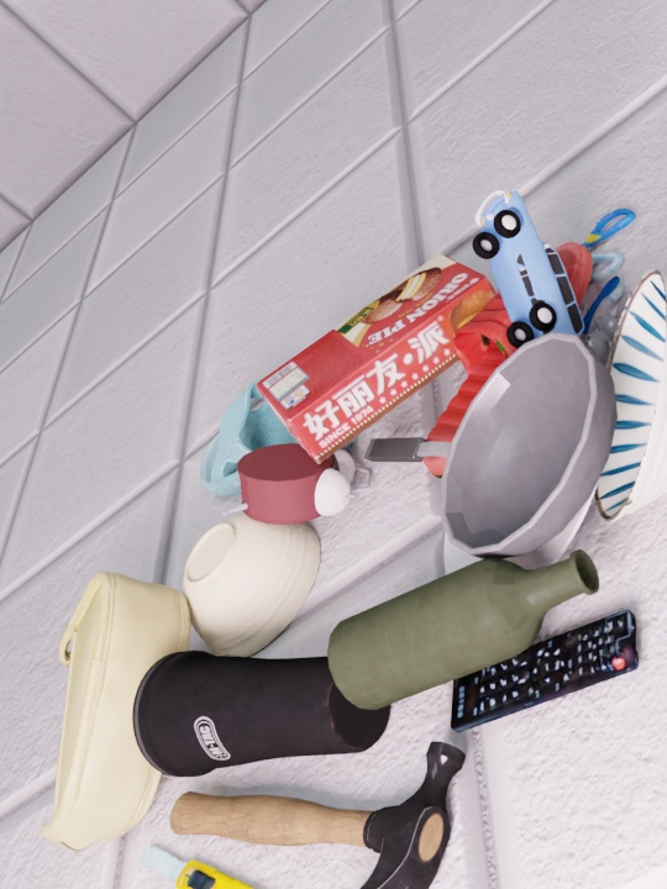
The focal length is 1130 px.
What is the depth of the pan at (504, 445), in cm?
91.5
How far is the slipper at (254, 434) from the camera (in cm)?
123.3
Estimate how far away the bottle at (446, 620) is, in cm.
80.0
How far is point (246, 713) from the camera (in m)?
0.86
